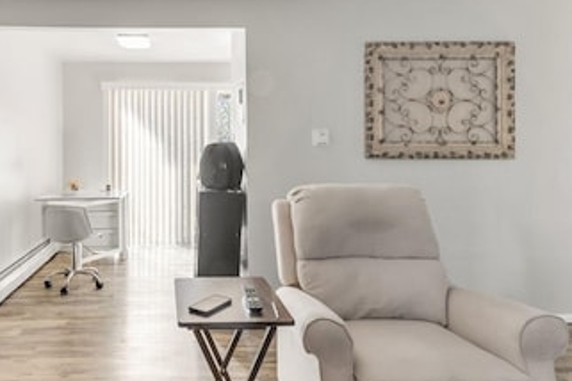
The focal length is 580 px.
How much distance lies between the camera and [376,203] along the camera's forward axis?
2854mm

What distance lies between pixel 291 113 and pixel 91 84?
357 centimetres

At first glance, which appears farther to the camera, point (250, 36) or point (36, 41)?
point (36, 41)

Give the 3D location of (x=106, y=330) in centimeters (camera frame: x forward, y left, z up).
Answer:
(392, 122, -94)

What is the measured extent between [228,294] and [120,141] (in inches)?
198

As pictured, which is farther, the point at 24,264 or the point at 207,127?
the point at 207,127

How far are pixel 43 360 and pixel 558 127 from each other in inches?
151

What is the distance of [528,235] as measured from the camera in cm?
458

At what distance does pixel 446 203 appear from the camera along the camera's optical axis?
14.7 feet

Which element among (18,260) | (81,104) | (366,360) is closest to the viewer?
(366,360)

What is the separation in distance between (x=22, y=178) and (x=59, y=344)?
2.25 m

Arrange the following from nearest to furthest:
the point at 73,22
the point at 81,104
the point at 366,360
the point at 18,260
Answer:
1. the point at 366,360
2. the point at 73,22
3. the point at 18,260
4. the point at 81,104

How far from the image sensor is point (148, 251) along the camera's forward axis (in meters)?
6.70

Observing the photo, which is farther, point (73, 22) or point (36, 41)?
point (36, 41)

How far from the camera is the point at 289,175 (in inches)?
170

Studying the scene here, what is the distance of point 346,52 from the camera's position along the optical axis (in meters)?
4.30

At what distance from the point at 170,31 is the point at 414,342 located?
3.03 metres

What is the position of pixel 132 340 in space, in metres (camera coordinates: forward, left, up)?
(3.74, 0.99, -0.96)

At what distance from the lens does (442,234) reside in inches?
176

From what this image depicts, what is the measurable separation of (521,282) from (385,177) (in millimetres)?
1204

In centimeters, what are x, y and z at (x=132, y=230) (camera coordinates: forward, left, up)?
(714, 191, -50)

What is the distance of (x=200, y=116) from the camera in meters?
7.12

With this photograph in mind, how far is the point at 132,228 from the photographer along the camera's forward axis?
23.4ft
